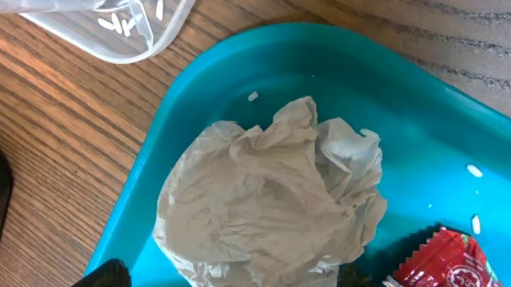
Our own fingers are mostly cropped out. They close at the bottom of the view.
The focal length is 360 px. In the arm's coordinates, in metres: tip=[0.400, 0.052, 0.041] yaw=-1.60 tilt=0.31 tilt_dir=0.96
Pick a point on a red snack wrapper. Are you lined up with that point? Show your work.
Red snack wrapper: at (446, 276)
Where the gripper would land: (230, 279)
Error right in the image ≈ 0.062 m
Error up in the image ≈ -0.009 m
Image right, in the arm's axes = (cos(yaw), sin(yaw)) = (cos(-1.60), sin(-1.60)) = (-0.029, -1.000)
Image up, in the arm's axes = (-sin(yaw), cos(yaw)) = (1.000, -0.029)
Move = error right · image right + error up · image up = 0.062 · (-0.029, -1.000) + (-0.009) · (1.000, -0.029) = (-0.011, -0.062) m
Target = tip + move = (0.400, 0.052) + (-0.011, -0.062) = (0.389, -0.010) m
Distance to move = √((-0.011)² + (-0.062)²) = 0.063 m
Lined up (within 0.02 m)? 0.063 ≥ 0.02, so no
